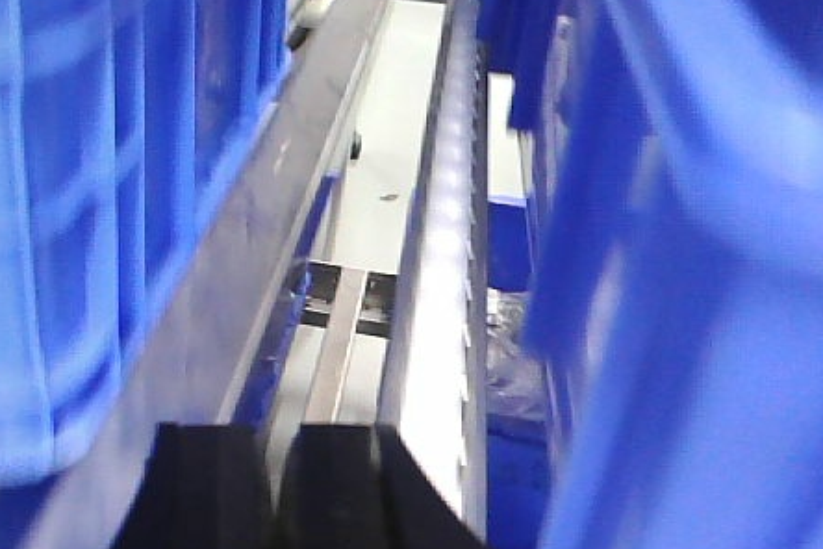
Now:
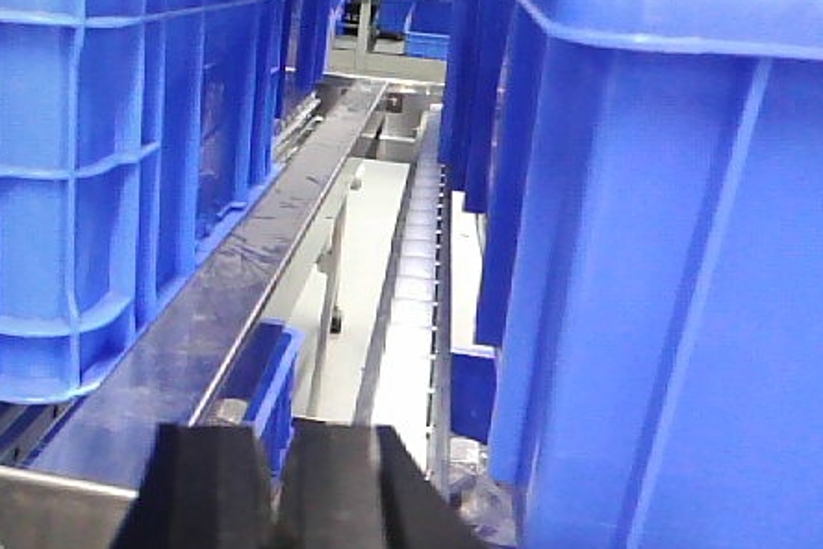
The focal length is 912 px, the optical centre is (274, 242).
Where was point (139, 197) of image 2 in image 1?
[119, 210]
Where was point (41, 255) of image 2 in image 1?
out of view
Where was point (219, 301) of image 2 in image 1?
[219, 303]
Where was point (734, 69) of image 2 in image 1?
out of view
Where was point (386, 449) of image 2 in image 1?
on the gripper
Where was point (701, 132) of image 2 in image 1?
out of view
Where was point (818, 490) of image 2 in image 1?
out of view
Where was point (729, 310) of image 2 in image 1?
out of view
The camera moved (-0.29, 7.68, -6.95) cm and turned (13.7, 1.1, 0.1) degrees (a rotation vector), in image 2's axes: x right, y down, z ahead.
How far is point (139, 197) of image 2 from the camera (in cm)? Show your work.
Same point in image 1: (119, 210)
Lens distortion: small
Corrected for the turn = (119, 210) rotated by (-13.7, -1.1, -0.1) degrees = (98, 431)
Shift in y = 431 − 197 = 234 px
Pixels from centre = 431 − 242 = 189 px
Depth = (focal length × move down − pixels from centre × move ahead) / shift = (912 × 7.68 − 189 × (-6.95)) / 234 = (7004.16 − (-1313.55)) / 234 = 8317.71 / 234 = 35.5 cm
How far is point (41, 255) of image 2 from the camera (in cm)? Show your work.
Same point in image 1: out of view, so can't triangulate
Estimated depth ≈ 31.0 cm
